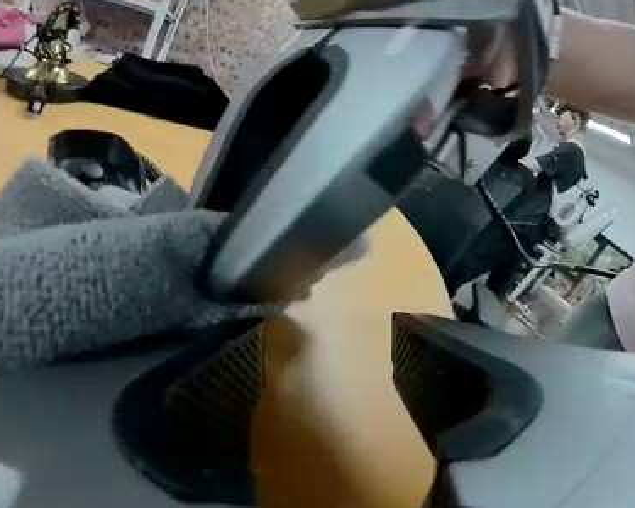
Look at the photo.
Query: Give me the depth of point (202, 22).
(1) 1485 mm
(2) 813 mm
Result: 1
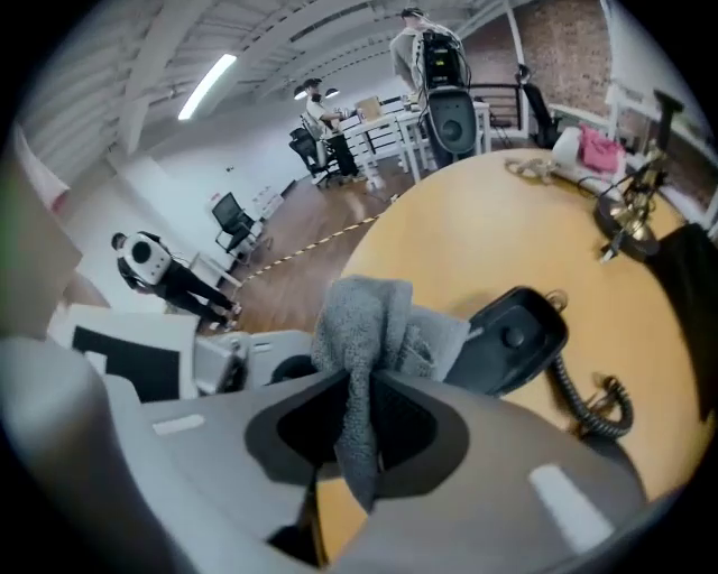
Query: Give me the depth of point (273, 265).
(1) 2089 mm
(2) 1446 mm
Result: 1
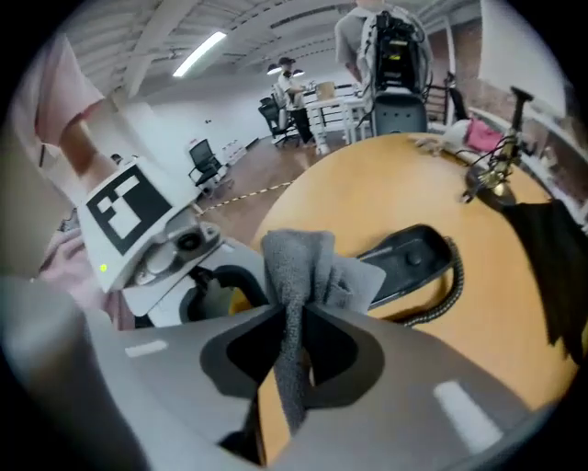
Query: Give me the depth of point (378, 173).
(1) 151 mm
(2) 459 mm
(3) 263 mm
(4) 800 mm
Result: 3
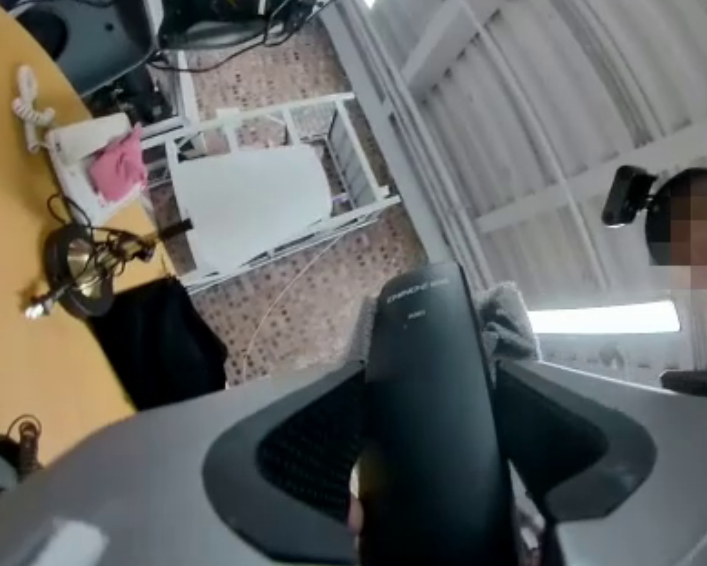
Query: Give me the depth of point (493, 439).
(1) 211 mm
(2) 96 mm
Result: 2
